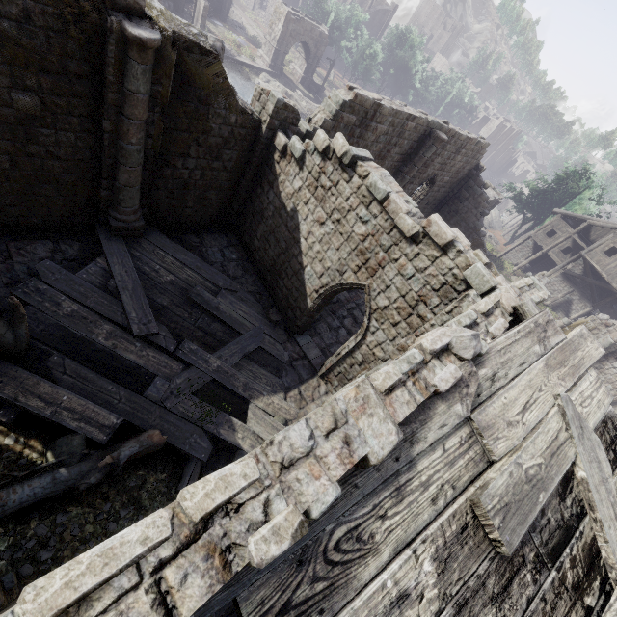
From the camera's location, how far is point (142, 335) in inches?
337

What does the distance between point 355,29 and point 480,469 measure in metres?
69.3

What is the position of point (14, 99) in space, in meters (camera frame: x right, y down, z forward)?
(-6.45, -4.59, 6.78)

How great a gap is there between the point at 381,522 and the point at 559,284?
38890mm

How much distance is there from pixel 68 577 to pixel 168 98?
9815 millimetres

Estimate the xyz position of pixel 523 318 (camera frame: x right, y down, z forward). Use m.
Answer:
(4.34, 0.20, 6.24)

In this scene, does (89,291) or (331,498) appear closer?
(331,498)

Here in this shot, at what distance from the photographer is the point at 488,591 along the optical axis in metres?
3.52

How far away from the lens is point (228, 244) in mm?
13414

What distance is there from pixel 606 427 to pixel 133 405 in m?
9.95

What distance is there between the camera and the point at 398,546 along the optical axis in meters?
3.33

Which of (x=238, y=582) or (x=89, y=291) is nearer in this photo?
(x=238, y=582)

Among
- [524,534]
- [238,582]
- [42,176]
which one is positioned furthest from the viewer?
[42,176]

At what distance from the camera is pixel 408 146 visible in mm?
16344

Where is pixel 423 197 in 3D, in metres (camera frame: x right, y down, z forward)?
(8.50, -8.21, 22.75)

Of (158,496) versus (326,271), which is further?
(326,271)

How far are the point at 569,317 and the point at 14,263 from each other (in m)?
42.6

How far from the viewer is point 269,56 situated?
38.9 metres

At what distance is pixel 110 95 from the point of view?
7.38 meters

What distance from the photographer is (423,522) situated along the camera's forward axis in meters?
3.54

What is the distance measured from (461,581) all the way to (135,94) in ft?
35.6

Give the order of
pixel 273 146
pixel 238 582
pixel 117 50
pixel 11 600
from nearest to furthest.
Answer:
pixel 238 582, pixel 11 600, pixel 117 50, pixel 273 146

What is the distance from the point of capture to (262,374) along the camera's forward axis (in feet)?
34.6
